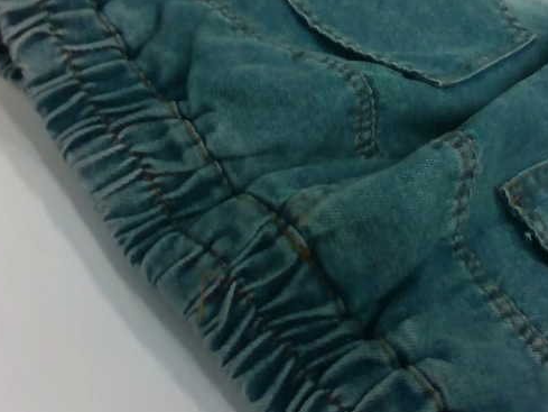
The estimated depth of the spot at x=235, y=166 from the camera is 24.8 cm.
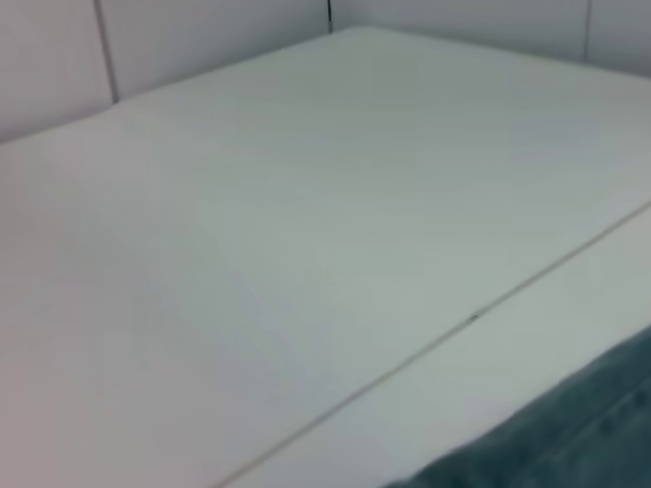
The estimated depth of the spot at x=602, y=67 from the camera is 100.6 cm.
